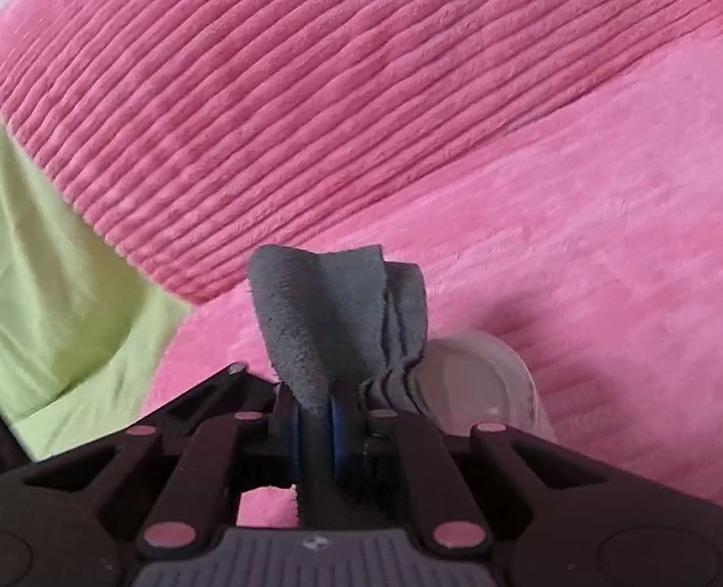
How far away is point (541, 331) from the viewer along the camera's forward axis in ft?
0.87

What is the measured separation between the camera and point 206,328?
1.688ft

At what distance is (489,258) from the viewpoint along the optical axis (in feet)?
1.11

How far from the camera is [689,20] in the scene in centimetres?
36.6

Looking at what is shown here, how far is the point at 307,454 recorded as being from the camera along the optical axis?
107 millimetres

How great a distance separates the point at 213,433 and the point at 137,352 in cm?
59.1

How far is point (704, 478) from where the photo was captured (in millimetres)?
152

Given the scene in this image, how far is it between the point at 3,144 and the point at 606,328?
2.058ft

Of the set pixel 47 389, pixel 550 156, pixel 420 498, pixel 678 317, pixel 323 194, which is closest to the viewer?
pixel 420 498

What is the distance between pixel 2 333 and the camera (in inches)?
24.04

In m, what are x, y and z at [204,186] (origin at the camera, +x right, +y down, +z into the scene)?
(-0.153, -0.105, 0.460)

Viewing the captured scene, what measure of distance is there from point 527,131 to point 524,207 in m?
0.11

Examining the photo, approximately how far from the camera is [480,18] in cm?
37.7

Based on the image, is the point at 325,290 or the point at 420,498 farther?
the point at 325,290

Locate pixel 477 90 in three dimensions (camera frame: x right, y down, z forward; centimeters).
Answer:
(10.7, -18.0, 41.2)

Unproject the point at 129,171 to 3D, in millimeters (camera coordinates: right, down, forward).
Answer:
(-233, -123, 450)

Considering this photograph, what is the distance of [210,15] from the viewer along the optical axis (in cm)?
36.8

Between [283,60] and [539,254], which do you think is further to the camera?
[283,60]

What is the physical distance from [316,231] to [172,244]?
15.8cm

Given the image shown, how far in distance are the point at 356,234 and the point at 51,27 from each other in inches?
14.92

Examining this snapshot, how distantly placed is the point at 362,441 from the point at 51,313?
64.9 centimetres

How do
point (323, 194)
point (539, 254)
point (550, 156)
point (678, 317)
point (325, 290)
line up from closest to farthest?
point (325, 290) < point (678, 317) < point (539, 254) < point (550, 156) < point (323, 194)

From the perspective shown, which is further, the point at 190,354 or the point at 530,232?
the point at 190,354
